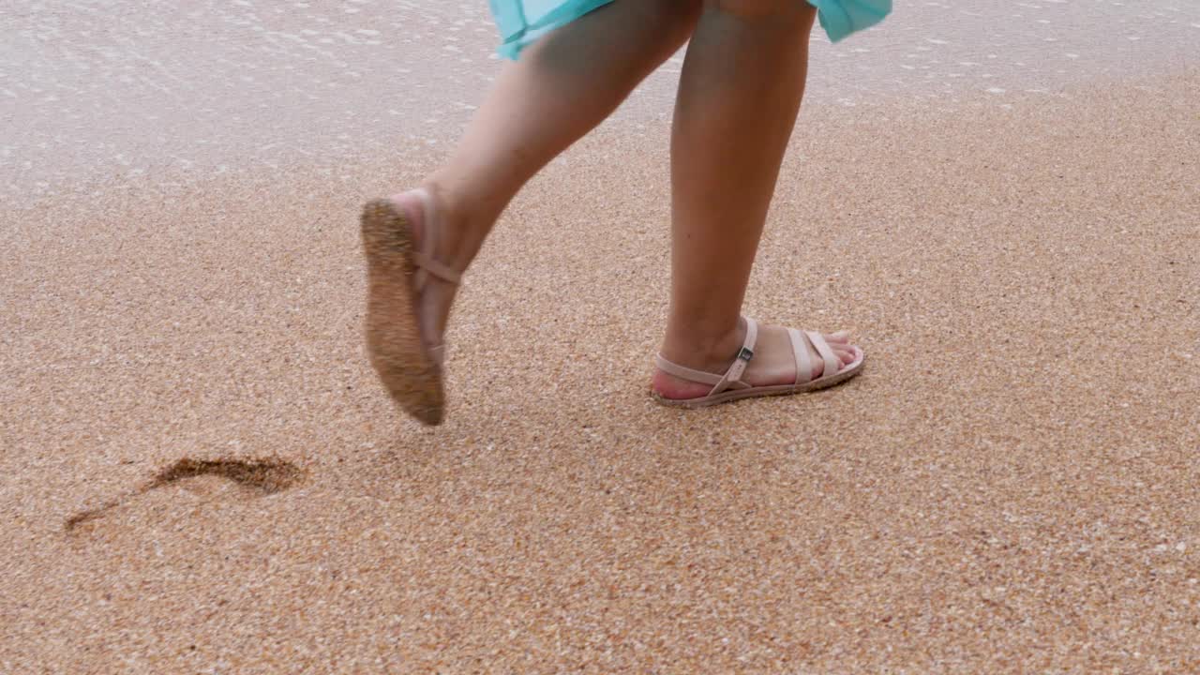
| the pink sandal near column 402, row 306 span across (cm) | 10.3 |
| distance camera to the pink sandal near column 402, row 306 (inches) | 75.7 |
